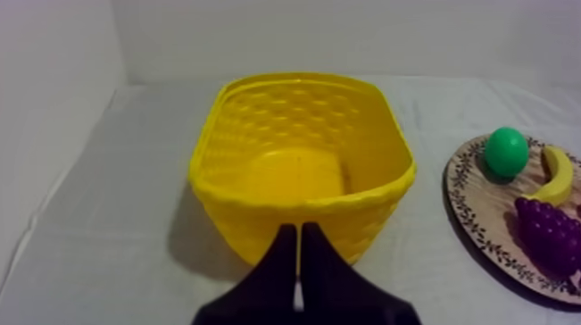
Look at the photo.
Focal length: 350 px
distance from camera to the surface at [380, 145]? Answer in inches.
I'd say 14.1 inches.
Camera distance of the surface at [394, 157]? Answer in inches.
The surface at [394, 157] sits about 12.6 inches away.
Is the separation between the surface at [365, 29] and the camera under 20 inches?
No.
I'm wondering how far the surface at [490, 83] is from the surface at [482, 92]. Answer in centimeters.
About 6.8 centimeters.
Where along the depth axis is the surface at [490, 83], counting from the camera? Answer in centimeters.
I'd estimate 67.3 centimeters.
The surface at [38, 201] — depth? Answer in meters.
Its depth is about 0.387 meters.
